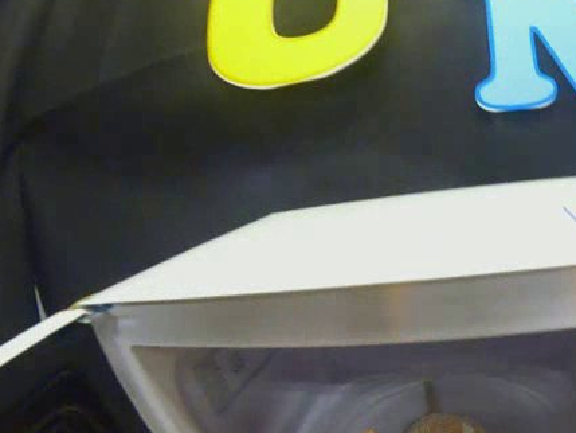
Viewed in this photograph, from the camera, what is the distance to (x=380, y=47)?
0.55m

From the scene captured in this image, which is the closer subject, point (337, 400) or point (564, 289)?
point (564, 289)

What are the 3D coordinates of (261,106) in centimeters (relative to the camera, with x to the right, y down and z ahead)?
(-5.0, -17.8, 62.1)

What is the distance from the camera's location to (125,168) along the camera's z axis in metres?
0.71

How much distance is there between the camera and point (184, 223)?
2.283ft

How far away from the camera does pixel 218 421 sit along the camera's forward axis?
0.27 meters

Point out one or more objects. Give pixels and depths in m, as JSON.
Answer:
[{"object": "white microwave", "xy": [486, 265], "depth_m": 0.131}]

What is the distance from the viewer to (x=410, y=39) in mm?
529

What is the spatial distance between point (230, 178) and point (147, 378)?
46.1 cm

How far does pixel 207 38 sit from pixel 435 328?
65.8 cm

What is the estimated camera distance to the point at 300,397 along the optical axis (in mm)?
356

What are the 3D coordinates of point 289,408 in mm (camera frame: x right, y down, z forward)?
(-12, 180, 340)

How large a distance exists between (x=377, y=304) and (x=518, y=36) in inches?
20.41

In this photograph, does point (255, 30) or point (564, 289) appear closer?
point (564, 289)

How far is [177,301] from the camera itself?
0.18 metres

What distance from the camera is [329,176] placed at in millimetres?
585

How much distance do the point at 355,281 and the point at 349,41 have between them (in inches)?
20.00

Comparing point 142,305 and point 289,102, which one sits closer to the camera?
point 142,305
